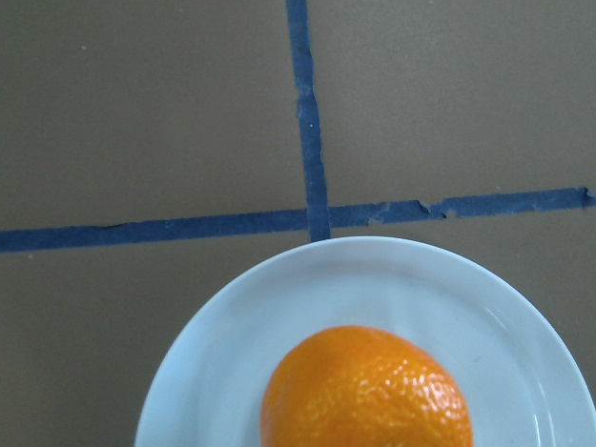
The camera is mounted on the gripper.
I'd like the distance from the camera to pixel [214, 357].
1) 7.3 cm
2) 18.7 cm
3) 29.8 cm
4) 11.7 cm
2)
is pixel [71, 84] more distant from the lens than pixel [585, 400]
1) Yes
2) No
1)
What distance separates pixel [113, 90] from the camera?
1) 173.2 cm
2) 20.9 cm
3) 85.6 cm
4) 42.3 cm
2)
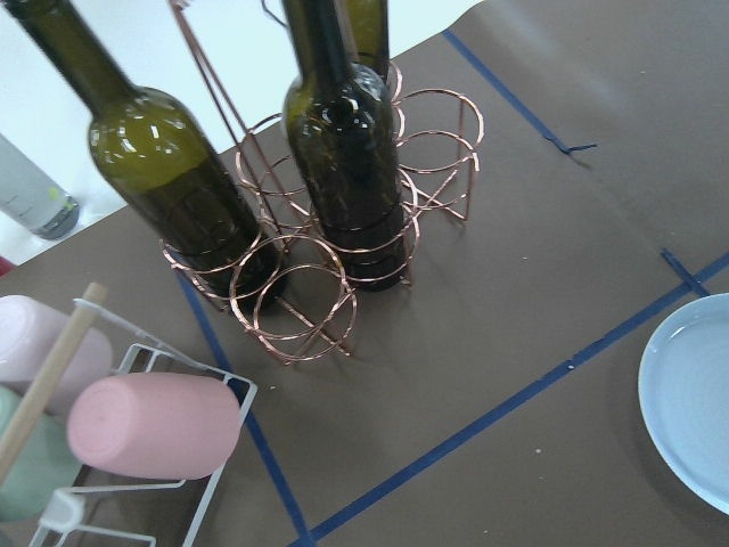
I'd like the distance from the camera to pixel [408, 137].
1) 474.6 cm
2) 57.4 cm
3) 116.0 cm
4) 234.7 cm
2)
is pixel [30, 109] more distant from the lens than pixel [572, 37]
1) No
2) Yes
2)
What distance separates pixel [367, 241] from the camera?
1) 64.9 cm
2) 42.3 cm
2)
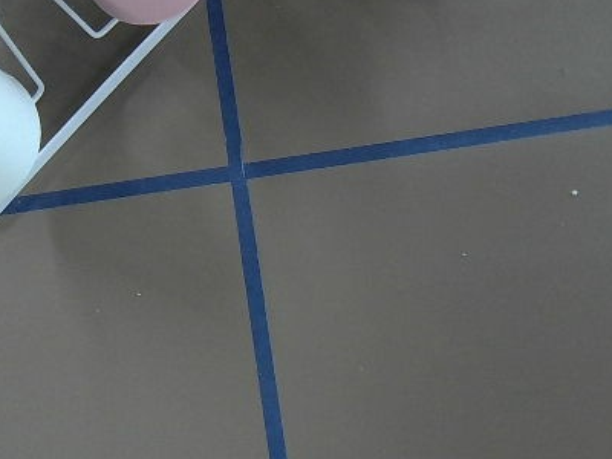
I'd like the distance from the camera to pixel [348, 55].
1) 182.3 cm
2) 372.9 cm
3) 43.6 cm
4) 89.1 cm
3)
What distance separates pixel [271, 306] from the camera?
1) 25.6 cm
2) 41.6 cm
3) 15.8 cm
2)
